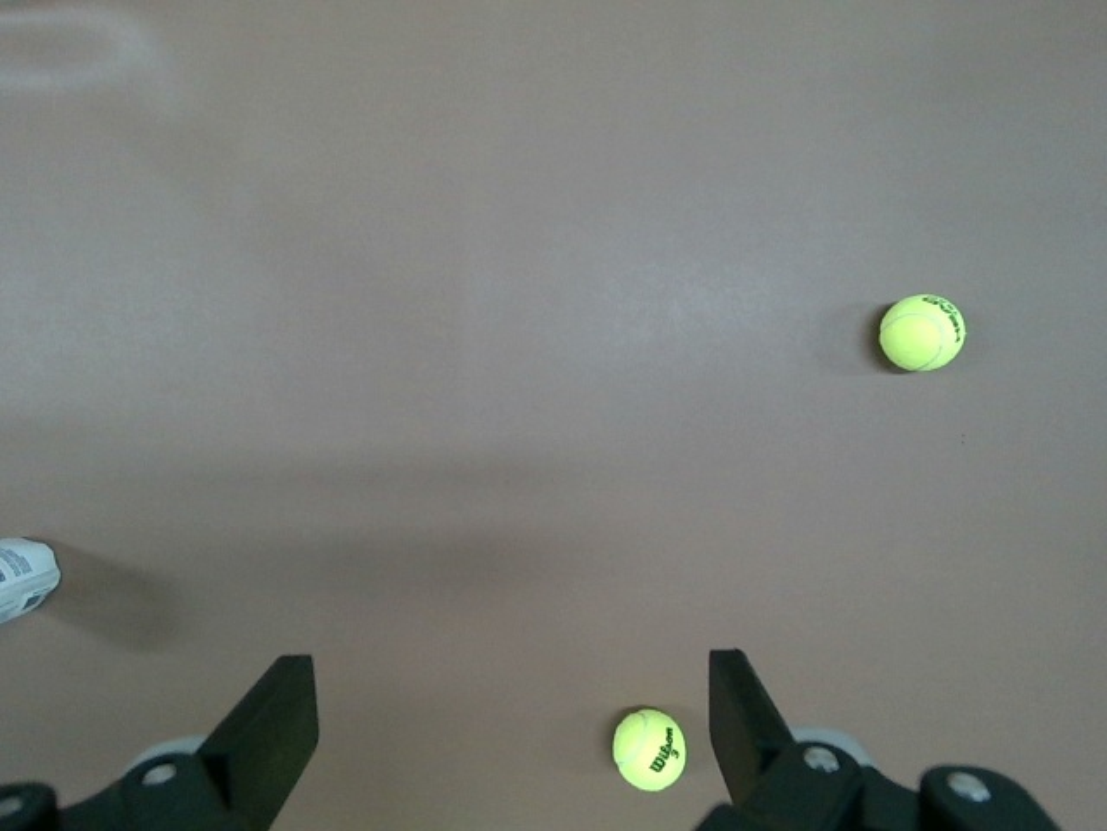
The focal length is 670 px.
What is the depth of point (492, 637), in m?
0.66
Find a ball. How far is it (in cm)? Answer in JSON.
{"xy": [649, 748], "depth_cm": 60.2}
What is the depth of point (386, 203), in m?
0.62
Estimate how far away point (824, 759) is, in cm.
10.4
